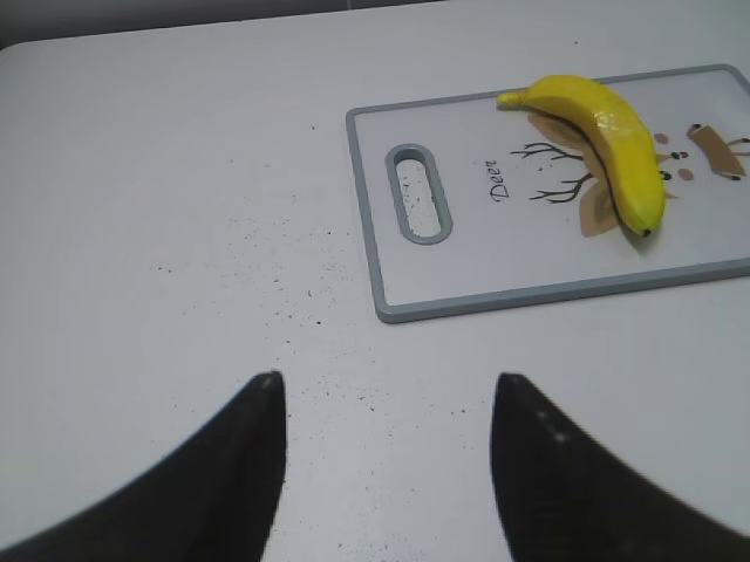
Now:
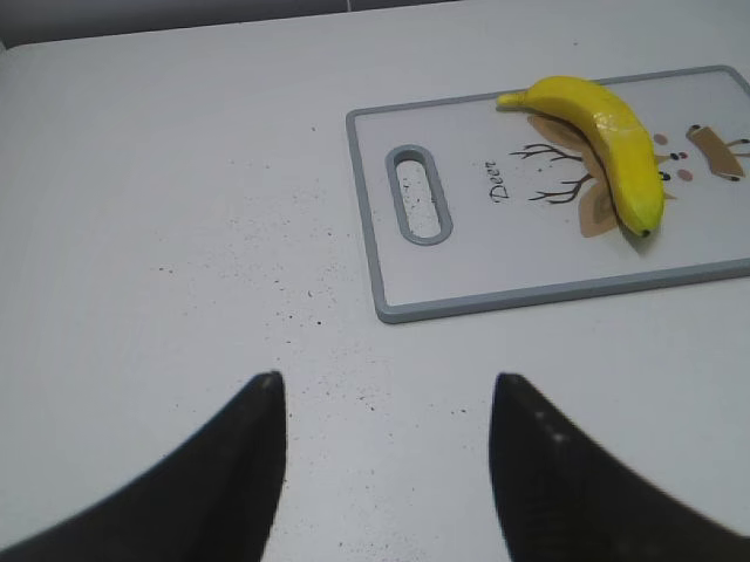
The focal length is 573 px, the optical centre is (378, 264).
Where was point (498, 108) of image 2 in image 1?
[499, 107]
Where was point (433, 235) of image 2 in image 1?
[432, 235]
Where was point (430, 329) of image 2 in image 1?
[430, 329]
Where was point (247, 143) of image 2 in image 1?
[246, 142]
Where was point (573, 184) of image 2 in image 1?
[574, 183]
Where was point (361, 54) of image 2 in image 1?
[361, 52]
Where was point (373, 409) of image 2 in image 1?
[372, 409]
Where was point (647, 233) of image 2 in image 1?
[648, 233]
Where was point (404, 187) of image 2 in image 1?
[404, 186]
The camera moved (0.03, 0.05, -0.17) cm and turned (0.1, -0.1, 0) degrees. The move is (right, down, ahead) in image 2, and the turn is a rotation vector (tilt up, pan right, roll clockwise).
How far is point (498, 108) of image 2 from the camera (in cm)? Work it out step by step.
Same point in image 1: (499, 107)
Lens distortion: small
Without the rotation = (499, 107) rotated by (-0.1, 0.1, 0) degrees = (500, 108)
Shift in x = 500 − 498 = 2 px, too small to triangulate
Estimated depth ≈ 50.1 cm
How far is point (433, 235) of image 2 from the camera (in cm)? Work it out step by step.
Same point in image 1: (432, 235)
Lens distortion: small
Without the rotation = (432, 235) rotated by (-0.1, 0.1, 0) degrees = (433, 236)
Shift in y = 236 − 235 = 1 px, too small to triangulate
Estimated depth ≈ 41.9 cm
